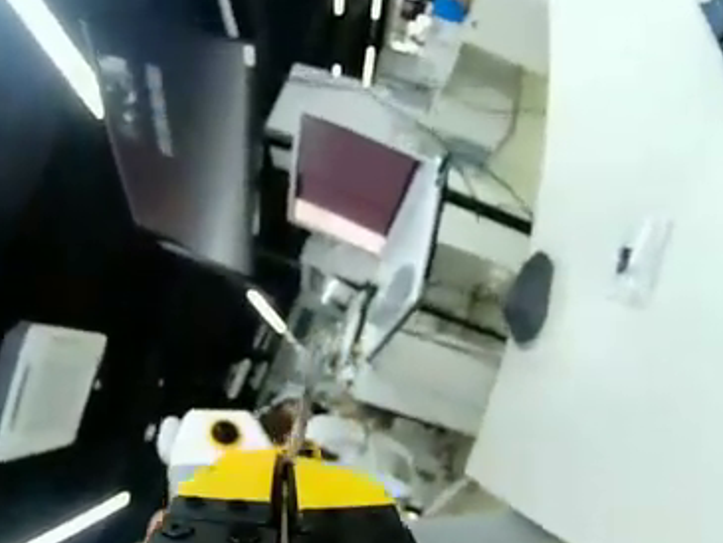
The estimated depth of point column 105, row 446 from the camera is 3231 mm.
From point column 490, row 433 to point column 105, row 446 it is 4078 mm.
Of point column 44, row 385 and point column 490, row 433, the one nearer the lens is point column 490, row 433.
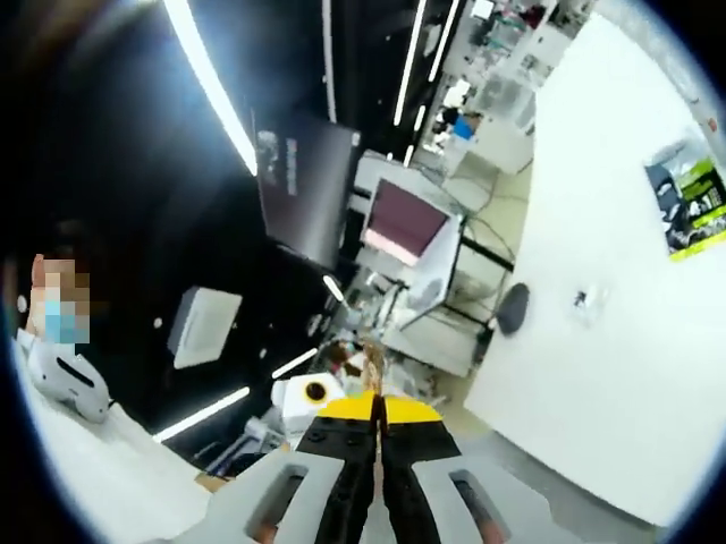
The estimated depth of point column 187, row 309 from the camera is 1764 mm.
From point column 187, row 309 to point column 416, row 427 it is 2508 mm.
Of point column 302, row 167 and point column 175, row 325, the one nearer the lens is point column 302, row 167.
